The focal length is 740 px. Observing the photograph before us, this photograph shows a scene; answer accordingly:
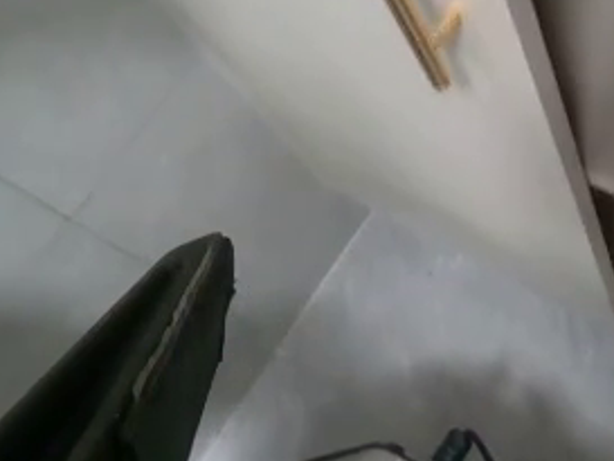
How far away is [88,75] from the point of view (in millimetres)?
673

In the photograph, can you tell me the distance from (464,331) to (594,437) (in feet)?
0.674

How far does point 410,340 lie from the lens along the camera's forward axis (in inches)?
36.46

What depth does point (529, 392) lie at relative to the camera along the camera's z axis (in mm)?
821

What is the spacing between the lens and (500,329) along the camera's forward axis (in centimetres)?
86.9

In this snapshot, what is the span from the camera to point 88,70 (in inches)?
26.40

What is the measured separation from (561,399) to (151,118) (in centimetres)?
52.1

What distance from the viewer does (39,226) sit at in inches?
28.43

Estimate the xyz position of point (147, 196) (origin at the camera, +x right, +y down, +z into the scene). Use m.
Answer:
(-0.149, -0.032, 0.772)

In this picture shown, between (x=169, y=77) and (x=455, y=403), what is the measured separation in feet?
1.573

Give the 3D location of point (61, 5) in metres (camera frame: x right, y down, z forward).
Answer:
(-0.183, -0.173, 0.632)

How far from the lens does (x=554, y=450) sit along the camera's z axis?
78.1cm

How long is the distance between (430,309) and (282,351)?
21.5 centimetres

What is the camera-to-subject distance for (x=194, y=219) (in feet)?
2.700

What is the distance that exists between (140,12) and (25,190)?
0.180m

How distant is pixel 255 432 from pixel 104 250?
35.3 cm

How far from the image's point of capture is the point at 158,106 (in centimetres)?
72.4

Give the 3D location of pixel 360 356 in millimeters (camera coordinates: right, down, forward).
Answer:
(72, 163, 955)
